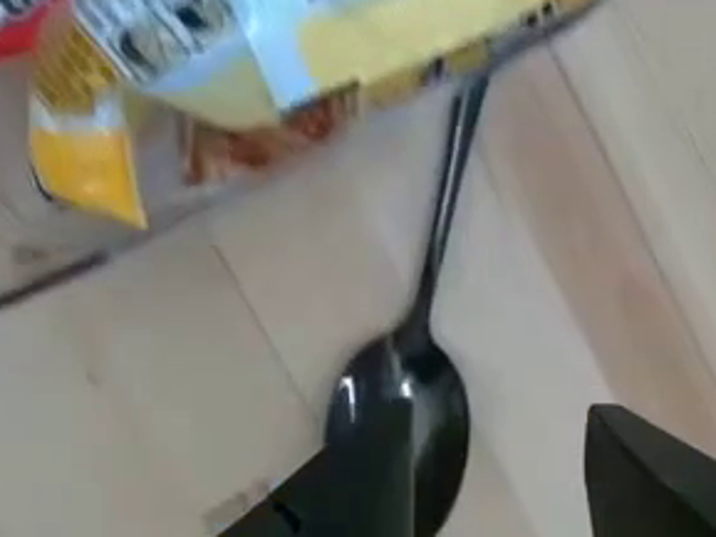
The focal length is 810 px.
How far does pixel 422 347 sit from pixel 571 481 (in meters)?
0.068

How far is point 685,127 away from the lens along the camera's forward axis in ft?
0.861

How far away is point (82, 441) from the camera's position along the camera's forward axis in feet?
0.786

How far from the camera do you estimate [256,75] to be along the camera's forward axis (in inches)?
5.24

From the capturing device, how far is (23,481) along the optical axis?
238 millimetres

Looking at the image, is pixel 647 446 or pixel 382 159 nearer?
pixel 647 446

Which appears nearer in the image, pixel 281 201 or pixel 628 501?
pixel 628 501

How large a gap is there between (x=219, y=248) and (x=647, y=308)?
0.457 ft

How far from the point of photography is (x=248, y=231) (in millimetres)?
245

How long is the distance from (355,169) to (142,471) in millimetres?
110

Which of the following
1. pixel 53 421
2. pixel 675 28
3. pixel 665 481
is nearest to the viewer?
pixel 665 481

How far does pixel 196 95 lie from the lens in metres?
0.133

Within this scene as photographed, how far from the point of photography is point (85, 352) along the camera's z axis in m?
0.240

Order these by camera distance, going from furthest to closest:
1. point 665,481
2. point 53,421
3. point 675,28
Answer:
point 675,28
point 53,421
point 665,481

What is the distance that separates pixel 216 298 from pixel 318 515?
0.178 metres

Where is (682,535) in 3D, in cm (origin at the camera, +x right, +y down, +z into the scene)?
(2.9, 2.4, 7.0)

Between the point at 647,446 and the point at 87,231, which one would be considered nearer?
the point at 647,446

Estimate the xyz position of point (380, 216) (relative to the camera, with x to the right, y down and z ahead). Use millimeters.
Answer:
(7, -16, 250)

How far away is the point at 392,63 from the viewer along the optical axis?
0.137 meters

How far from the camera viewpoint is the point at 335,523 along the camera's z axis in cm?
6.9

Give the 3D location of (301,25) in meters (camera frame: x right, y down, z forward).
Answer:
(-0.009, -0.039, 0.132)

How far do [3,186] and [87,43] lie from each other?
12.0 centimetres

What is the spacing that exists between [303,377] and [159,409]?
0.141 ft
